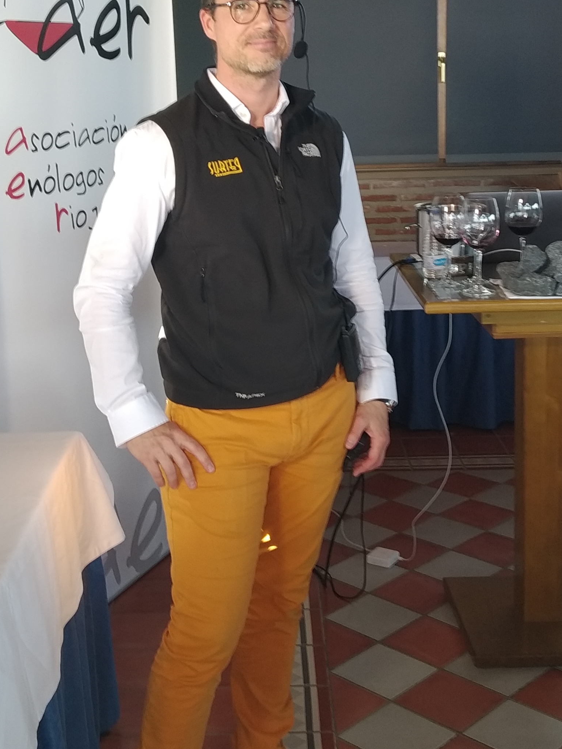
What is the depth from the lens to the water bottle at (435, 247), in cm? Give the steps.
Edges: (436, 205), (436, 279)
True span across the line of sight ≈ 19.3 cm
Span in pixels = 279 - 205 = 74 px
Focal length ≈ 1100 px
Distance from the camera = focal length · true span / span in pixels = 1100 · 19.3 / 74 = 286.9 cm
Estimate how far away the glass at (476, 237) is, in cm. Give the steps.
Edges: (480, 196), (479, 297)
True span across the line of sight ≈ 24.2 cm
Span in pixels = √((480 - 479)² + (297 - 196)²) = 101 px
Distance from the camera = focal length · true span / span in pixels = 1100 · 24.2 / 101 = 263.6 cm
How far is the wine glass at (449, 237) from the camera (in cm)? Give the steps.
Edges: (451, 195), (449, 272)
True span across the line of sight ≈ 19.4 cm
Span in pixels = √((451 - 449)² + (272 - 195)²) = 77 px
Distance from the camera = focal length · true span / span in pixels = 1100 · 19.4 / 77 = 277.1 cm
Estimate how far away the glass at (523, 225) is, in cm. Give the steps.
Edges: (523, 190), (522, 263)
True span across the line of sight ≈ 19.1 cm
Span in pixels = √((523 - 522)² + (263 - 190)²) = 73 px
Distance from the camera = focal length · true span / span in pixels = 1100 · 19.1 / 73 = 287.8 cm
